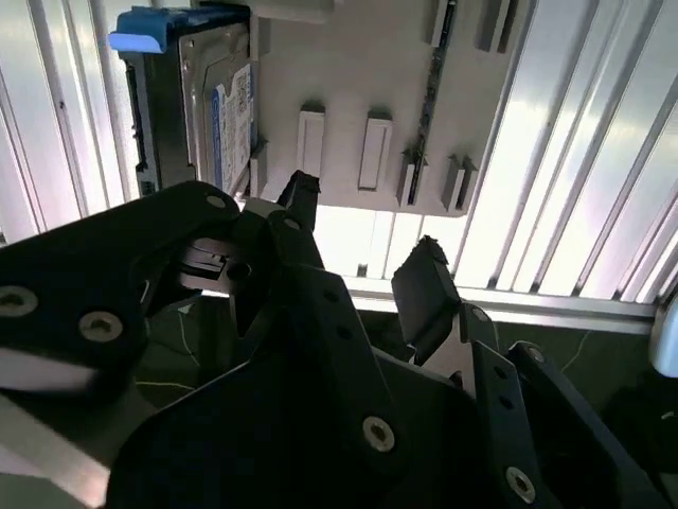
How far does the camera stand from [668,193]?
33.2 centimetres

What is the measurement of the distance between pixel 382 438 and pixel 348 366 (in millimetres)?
13

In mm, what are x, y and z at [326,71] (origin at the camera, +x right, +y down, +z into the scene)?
(-7, -121, 281)

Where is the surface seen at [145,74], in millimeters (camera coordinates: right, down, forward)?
(-68, -63, 147)

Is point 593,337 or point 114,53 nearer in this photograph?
point 114,53

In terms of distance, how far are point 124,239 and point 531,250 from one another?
0.352 m

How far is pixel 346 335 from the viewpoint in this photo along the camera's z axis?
0.081m

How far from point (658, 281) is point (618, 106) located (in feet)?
0.575

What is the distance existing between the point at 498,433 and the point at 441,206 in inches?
10.74

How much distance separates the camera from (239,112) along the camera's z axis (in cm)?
24.0

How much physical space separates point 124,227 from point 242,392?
4.0 centimetres

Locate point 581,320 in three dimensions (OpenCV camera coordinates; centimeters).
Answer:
(23.4, 6.5, 40.0)

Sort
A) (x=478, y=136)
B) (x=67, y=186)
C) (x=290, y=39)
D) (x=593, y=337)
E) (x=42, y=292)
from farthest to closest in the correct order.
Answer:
(x=593, y=337) > (x=67, y=186) > (x=478, y=136) > (x=290, y=39) > (x=42, y=292)

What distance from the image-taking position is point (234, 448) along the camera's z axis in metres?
0.061

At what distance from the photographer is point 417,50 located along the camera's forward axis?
0.275 m

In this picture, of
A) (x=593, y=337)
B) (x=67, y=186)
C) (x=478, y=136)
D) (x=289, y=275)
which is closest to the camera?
(x=289, y=275)

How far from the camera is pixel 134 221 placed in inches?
3.33

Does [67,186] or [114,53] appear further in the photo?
[67,186]

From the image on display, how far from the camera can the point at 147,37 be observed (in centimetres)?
13.3

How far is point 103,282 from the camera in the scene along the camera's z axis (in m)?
0.068

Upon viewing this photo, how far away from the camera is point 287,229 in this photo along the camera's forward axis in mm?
111

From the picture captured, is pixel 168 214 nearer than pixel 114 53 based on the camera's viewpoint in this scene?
Yes
